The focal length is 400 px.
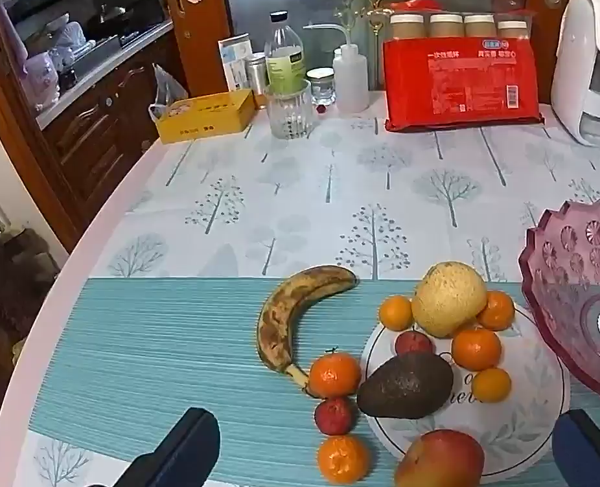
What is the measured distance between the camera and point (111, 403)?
379 millimetres

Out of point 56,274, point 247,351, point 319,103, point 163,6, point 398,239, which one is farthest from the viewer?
point 163,6

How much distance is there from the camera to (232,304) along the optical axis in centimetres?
44.5

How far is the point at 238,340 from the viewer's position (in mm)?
408

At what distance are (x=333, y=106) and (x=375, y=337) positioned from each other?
0.527m

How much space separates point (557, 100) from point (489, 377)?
0.606 metres

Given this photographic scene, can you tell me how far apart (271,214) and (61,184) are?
1.109 meters

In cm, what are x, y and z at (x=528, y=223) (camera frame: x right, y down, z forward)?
(29.3, -3.3, 45.8)

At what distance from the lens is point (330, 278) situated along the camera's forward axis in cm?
41.6

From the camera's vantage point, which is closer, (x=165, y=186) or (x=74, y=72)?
(x=165, y=186)

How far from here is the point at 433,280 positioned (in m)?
0.340

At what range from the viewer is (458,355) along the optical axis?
1.059ft

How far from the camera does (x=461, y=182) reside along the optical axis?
53.5 centimetres

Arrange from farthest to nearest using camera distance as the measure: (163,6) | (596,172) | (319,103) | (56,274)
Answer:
(163,6) > (56,274) > (319,103) > (596,172)

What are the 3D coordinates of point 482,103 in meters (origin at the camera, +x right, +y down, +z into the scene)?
(0.298, -0.250, 0.604)

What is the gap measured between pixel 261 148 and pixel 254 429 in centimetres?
48.0

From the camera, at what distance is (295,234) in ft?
1.665

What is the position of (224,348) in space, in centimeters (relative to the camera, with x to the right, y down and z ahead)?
(-8.2, 10.7, 40.5)

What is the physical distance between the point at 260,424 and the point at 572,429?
11.96 inches

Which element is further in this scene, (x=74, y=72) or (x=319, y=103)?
(x=74, y=72)

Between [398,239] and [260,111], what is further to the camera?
[260,111]

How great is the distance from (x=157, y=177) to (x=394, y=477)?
61.4cm

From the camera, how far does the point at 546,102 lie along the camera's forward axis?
702mm
